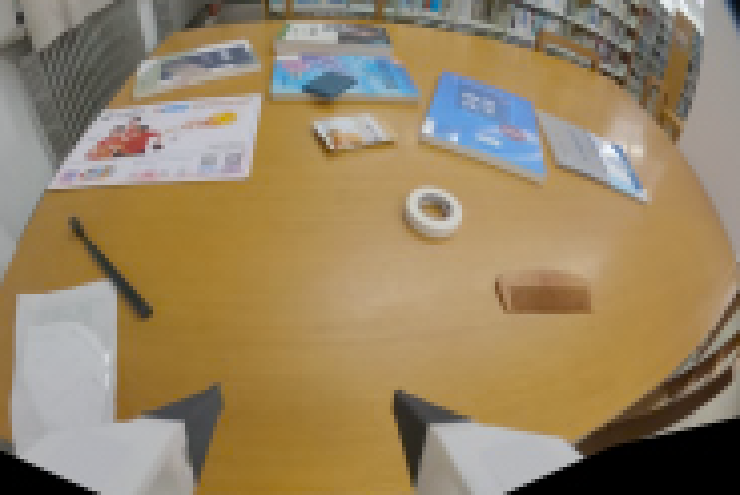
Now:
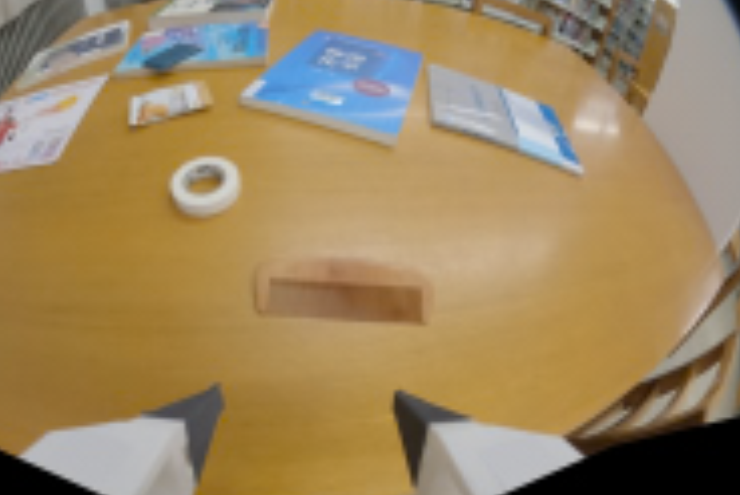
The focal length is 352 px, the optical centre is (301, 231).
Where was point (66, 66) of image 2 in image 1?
[196, 79]
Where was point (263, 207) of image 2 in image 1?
[481, 231]
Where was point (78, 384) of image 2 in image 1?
[376, 393]
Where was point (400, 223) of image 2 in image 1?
[564, 243]
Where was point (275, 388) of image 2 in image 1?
[530, 363]
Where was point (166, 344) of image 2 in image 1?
[451, 343]
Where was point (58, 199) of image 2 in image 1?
[276, 216]
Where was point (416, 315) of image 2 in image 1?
[587, 307]
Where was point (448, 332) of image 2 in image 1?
[604, 316]
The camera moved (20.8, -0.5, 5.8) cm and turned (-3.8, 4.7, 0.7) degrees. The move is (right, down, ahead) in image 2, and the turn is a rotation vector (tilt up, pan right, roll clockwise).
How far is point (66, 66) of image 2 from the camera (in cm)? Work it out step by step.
Match in image 1: (196, 79)
Lens distortion: too large to triangulate
Depth by eye ≈ 52.4 cm
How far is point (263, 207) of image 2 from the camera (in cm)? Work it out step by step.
Match in image 1: (481, 231)
Lens distortion: too large to triangulate
Depth by eye ≈ 32.1 cm
